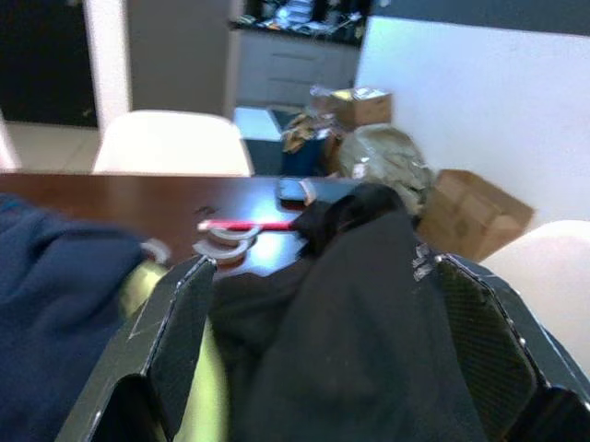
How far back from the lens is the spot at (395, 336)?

Around 18.6 centimetres.

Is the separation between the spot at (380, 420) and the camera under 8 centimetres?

no

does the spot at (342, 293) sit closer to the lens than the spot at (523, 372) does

no

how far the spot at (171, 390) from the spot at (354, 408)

Approximately 10.8 centimetres.

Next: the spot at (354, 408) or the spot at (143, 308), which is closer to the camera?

The spot at (143, 308) is closer to the camera.

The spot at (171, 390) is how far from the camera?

That's 7.4 centimetres.

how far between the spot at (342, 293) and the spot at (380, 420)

Estimated: 7.1 centimetres.

